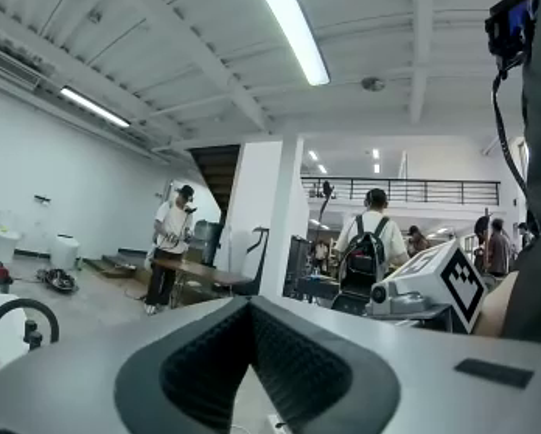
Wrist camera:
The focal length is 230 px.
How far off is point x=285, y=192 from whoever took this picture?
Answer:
304 cm
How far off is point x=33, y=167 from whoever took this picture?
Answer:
285 cm
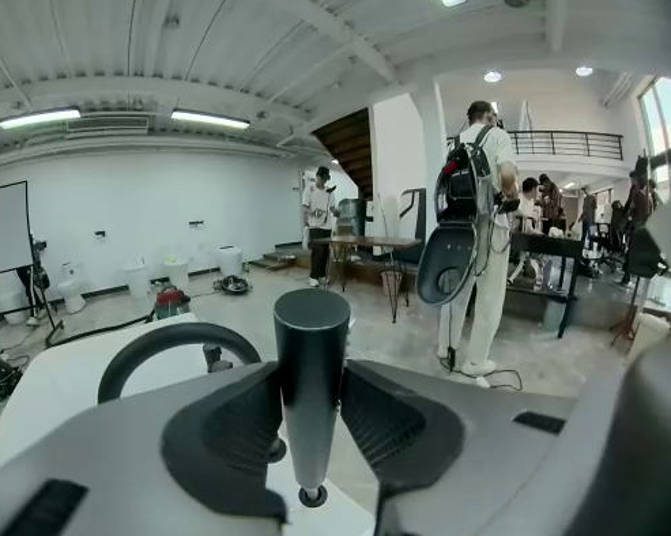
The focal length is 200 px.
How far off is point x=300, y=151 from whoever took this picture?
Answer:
453 cm
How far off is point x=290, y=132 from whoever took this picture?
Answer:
368 cm
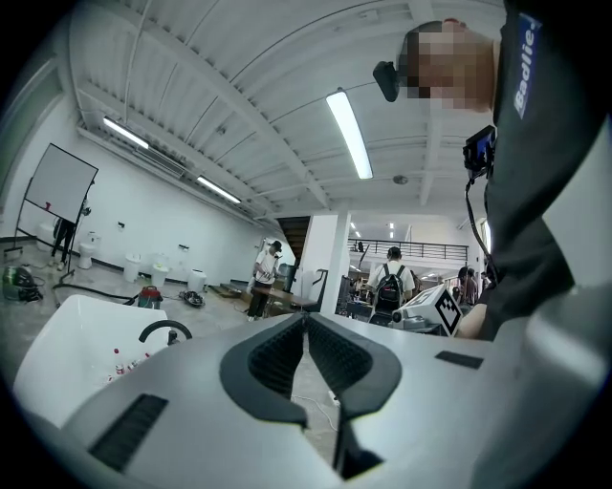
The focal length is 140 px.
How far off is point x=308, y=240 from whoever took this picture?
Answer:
366 cm
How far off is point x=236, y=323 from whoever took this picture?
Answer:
232 cm
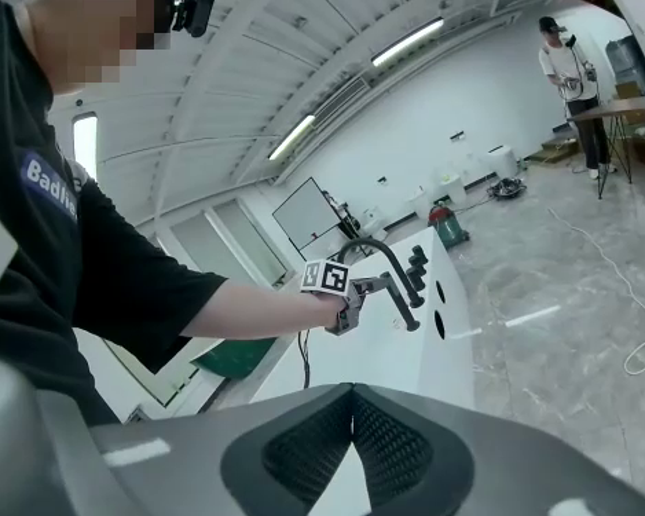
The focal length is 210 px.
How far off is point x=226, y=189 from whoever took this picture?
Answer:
419 cm
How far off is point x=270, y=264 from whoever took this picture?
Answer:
473 cm
